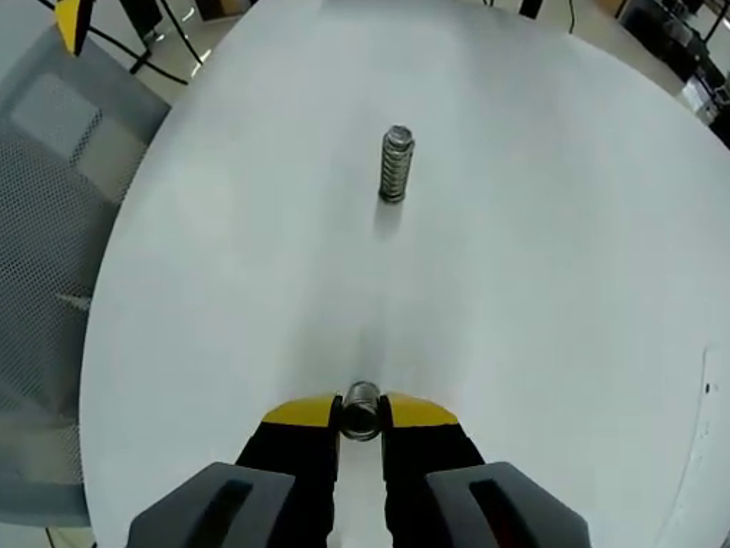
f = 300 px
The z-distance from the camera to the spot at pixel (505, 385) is 153 mm.
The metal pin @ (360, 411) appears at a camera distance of 106 mm.
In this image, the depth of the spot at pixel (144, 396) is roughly 150 mm.
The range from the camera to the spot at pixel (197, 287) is 170 mm.
